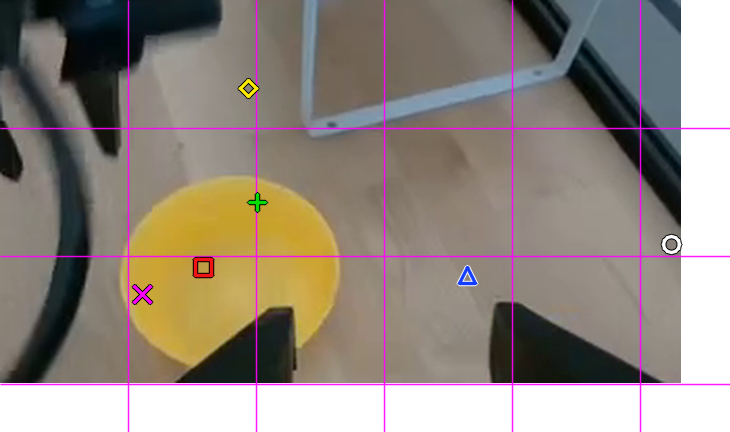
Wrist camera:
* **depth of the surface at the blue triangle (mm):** 425
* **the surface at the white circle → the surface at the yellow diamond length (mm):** 313
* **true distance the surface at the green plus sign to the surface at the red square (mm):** 52
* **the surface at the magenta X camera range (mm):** 373
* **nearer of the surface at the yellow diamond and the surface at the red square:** surface at the red square
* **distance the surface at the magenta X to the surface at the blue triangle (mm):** 198
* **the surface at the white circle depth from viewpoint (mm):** 449
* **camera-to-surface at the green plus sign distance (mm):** 413
